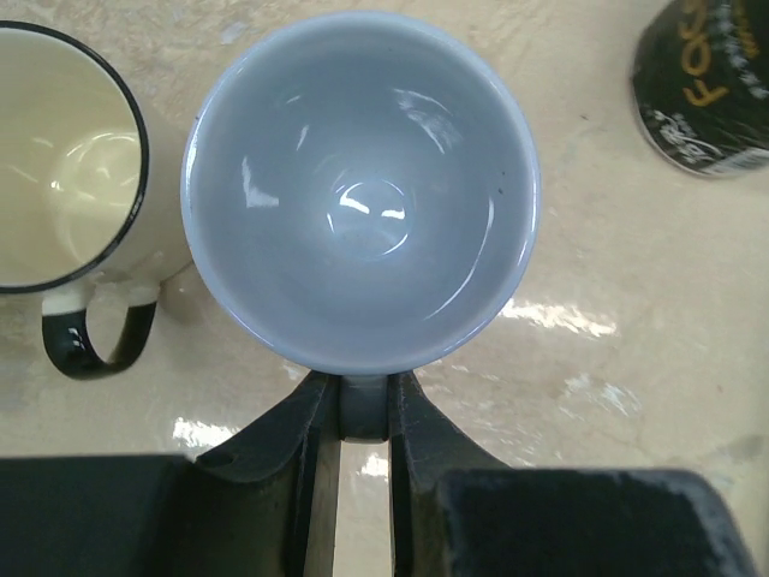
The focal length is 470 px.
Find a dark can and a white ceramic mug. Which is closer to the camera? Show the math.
Dark can: at (701, 66), depth ≈ 20.3 cm
White ceramic mug: at (89, 156), depth ≈ 23.7 cm
Comparison: 20.3 < 23.7
Closer: dark can
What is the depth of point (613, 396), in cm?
25.2
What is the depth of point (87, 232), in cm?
23.6
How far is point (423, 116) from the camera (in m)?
0.131
